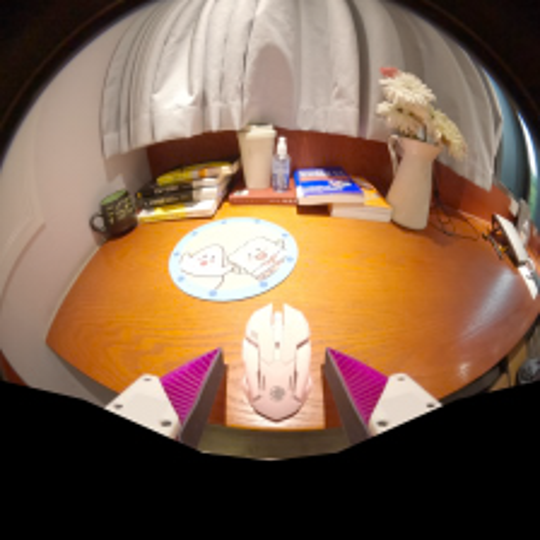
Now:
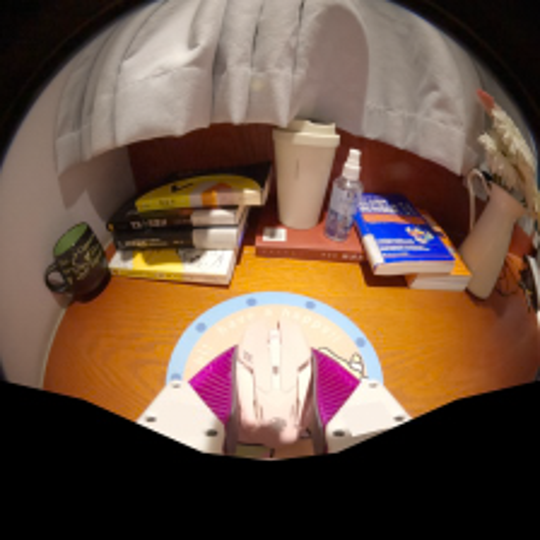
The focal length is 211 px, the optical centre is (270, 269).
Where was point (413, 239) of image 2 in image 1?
[331, 185]
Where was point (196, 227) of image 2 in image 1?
[195, 188]
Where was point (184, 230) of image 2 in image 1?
[188, 190]
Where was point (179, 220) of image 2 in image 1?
[185, 185]
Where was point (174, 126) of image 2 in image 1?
[185, 133]
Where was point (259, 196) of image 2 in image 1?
[230, 169]
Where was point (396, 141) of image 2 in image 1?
[321, 128]
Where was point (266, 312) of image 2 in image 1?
[231, 226]
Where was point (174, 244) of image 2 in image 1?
[182, 199]
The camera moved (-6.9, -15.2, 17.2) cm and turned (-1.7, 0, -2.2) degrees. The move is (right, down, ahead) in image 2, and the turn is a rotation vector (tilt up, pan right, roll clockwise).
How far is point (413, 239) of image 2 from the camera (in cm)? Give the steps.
Same point in image 1: (331, 185)
Lens distortion: too large to triangulate
Depth ≈ 26.1 cm
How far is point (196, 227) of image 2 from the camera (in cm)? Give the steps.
Same point in image 1: (195, 188)
Lens distortion: too large to triangulate
Depth ≈ 26.7 cm
